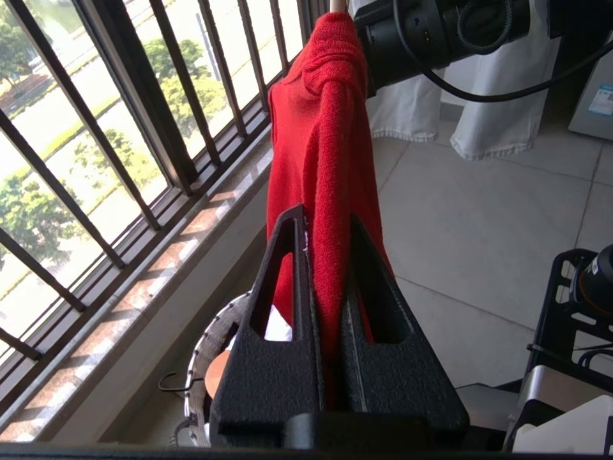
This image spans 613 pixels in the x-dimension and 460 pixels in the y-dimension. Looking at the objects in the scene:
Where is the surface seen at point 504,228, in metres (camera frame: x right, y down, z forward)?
(0.607, -0.005, 1.314)

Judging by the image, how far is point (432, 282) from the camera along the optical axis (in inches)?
48.36

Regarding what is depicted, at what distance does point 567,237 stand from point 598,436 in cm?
107.6

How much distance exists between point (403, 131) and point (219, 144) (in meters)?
0.511

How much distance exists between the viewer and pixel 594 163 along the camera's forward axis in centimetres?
142.7

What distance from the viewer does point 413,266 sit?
49.97 inches

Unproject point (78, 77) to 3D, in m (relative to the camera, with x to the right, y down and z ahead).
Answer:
(-0.441, -0.295, 0.779)

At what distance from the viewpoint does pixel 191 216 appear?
110.0 cm

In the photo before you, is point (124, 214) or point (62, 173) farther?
point (124, 214)

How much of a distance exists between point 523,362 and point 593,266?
546mm

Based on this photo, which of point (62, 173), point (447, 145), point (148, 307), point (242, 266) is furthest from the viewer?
point (447, 145)

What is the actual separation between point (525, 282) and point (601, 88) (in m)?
0.671

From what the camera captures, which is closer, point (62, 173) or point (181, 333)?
point (62, 173)

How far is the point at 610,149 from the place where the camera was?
57.34 inches

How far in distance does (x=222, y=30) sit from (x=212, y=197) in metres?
0.428

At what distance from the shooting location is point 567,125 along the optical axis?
155.8 centimetres

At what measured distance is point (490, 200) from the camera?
1.388 m

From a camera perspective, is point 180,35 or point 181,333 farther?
point 181,333

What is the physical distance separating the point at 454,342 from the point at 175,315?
0.734 meters

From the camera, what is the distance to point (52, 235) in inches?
32.05

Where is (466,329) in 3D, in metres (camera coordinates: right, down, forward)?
(0.424, 0.265, 1.130)

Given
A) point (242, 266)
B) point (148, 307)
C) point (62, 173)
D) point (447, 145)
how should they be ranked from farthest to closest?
point (447, 145)
point (242, 266)
point (148, 307)
point (62, 173)

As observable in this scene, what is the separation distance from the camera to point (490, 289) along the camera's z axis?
3.914ft
